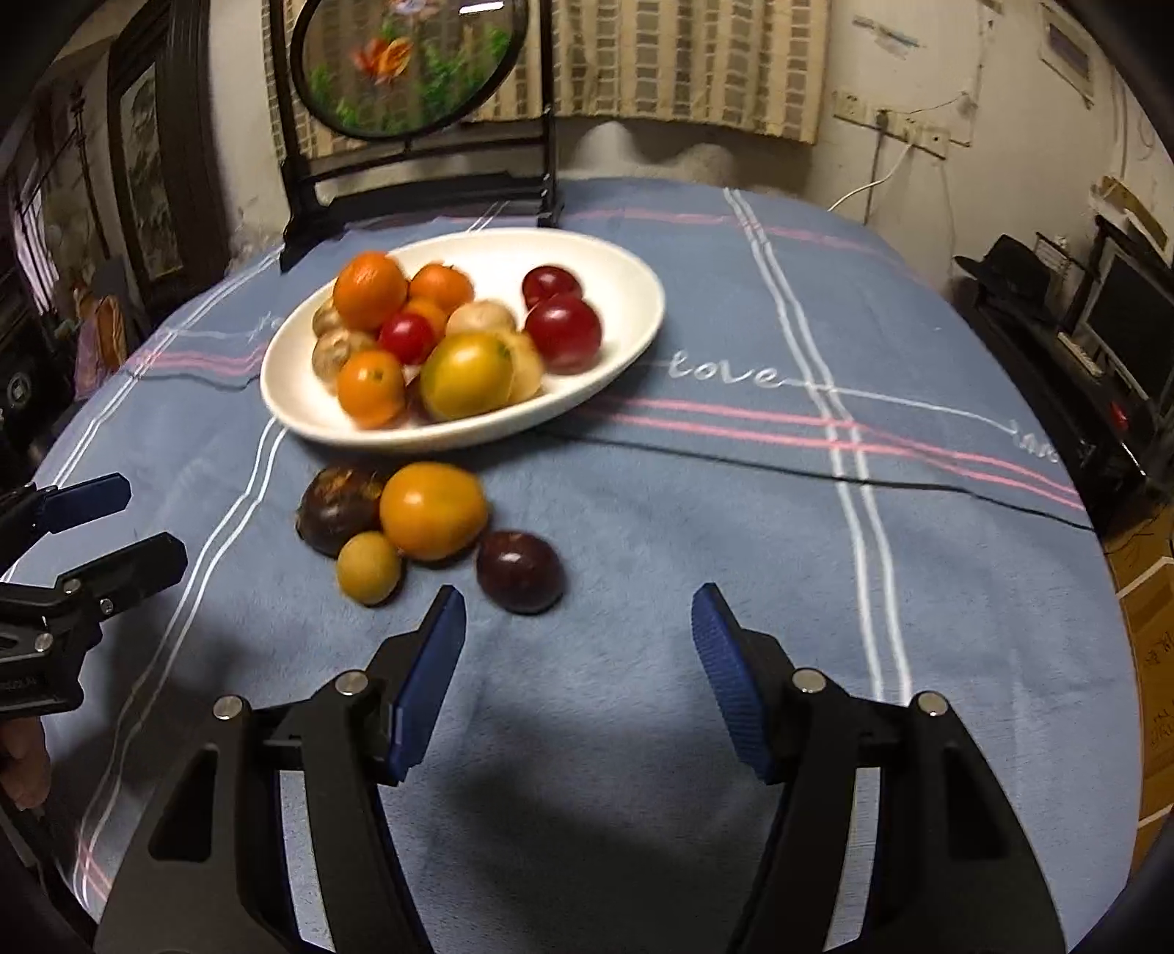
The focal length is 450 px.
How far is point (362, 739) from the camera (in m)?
0.063
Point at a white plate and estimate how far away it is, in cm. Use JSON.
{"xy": [616, 293], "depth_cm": 27.8}
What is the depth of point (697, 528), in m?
0.177
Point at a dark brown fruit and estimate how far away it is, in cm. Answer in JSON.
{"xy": [338, 505], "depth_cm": 16.3}
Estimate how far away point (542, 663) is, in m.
0.144
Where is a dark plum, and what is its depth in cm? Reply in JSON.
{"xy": [519, 561], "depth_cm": 14.7}
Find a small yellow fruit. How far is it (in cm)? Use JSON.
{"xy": [368, 567], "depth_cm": 14.9}
